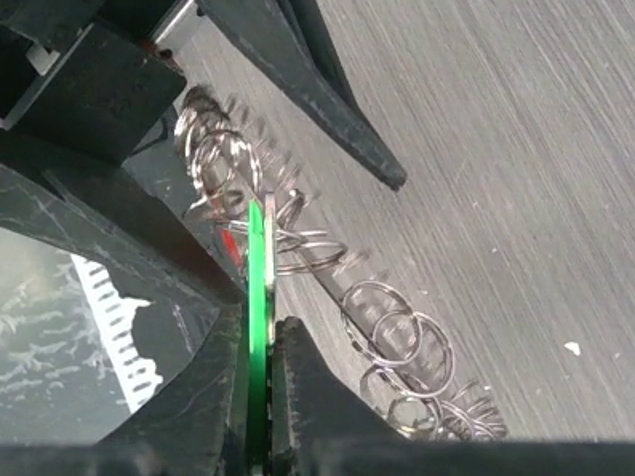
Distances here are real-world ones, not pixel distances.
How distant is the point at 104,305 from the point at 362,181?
8.95 inches

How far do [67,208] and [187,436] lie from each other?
113 mm

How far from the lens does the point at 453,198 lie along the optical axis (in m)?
0.498

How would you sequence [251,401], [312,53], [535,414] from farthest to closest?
[535,414] > [312,53] > [251,401]

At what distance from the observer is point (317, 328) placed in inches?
20.10

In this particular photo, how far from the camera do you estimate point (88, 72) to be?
0.635 ft

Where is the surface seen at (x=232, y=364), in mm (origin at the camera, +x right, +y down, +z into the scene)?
(-13, 20, 107)

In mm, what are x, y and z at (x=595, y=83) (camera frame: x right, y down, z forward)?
(189, -105, 483)

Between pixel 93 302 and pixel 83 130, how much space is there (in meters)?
0.367

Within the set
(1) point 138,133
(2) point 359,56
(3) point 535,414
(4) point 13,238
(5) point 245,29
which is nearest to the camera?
(5) point 245,29

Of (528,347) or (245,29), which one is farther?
(528,347)

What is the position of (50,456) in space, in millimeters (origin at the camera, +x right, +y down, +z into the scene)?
(-13, 11, 33)

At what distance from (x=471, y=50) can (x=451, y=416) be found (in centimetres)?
26.2

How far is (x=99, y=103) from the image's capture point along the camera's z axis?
0.204 m

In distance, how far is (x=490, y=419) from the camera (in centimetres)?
48.1

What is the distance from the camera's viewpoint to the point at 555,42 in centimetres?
49.0

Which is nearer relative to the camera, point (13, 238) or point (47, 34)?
point (47, 34)

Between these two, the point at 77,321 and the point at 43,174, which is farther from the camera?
the point at 77,321

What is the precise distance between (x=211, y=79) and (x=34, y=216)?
1.271 ft

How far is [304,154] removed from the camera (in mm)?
523

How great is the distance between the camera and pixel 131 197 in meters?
0.213

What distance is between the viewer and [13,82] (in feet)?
0.629

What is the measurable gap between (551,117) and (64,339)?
0.407 m
